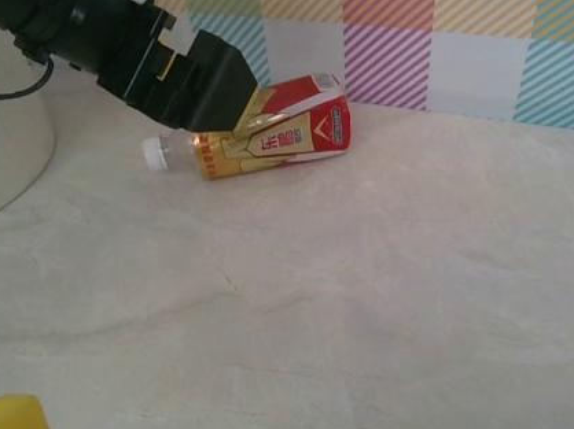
Along the camera's viewing axis, the spot at pixel (260, 213) is 18.2 inches out.
Of the two, the spot at pixel (7, 44) and the spot at pixel (517, 293), the farther is the spot at pixel (7, 44).
Measured in 3D, the distance from the spot at pixel (206, 263) to the spot at pixel (50, 395) is 5.6 inches.
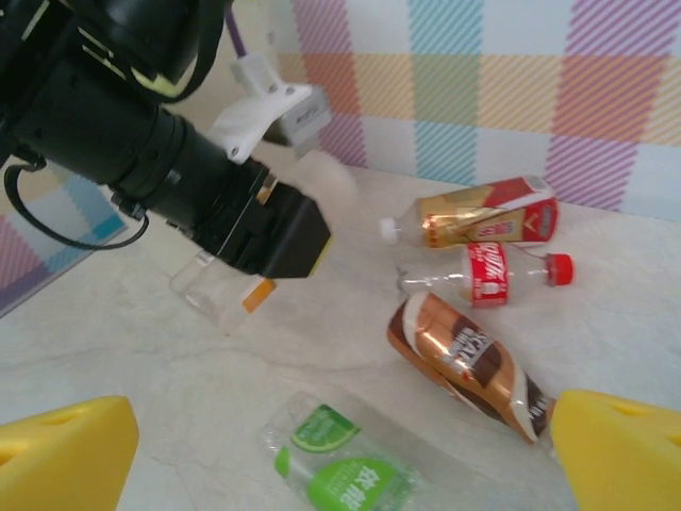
Along the camera's viewing axis, the spot at pixel (560, 251) is 17.6 inches out.
Of the two, the spot at pixel (475, 17) and the spot at pixel (555, 483), the farther is the spot at pixel (475, 17).
Measured in 3D, the distance from the spot at pixel (555, 483) to the spot at pixel (593, 197) is 13.8 inches.
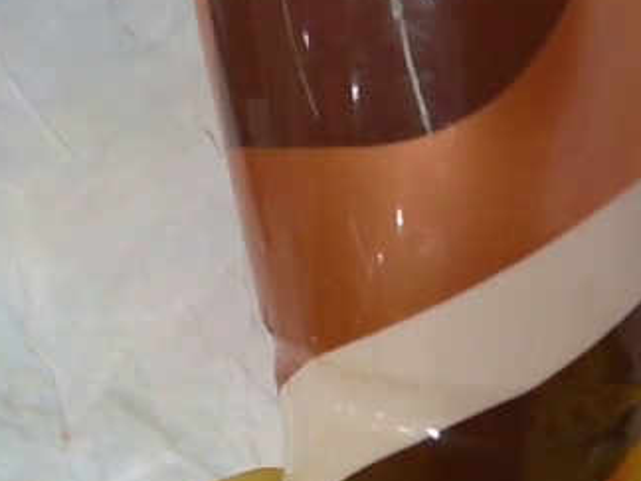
Along the camera's viewing axis, the spot at pixel (398, 94) is 2.1 inches out.
Of the two, the spot at pixel (44, 192) and the spot at pixel (339, 218), the farther is the spot at pixel (44, 192).
Measured in 3D, the distance from the spot at pixel (151, 94) to the spot at pixel (44, 192) is 2.1 inches.
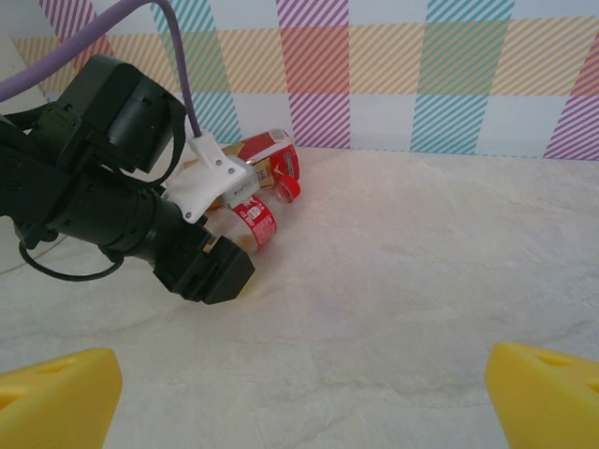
Along the camera's viewing axis, the spot at pixel (215, 378) is 12.9 inches out.
Of the two, the spot at pixel (100, 144) and the spot at pixel (361, 342), the farther is the spot at pixel (361, 342).
Measured in 3D, the distance from the spot at pixel (30, 282) to the spot at pixel (296, 208) is 13.1 inches.
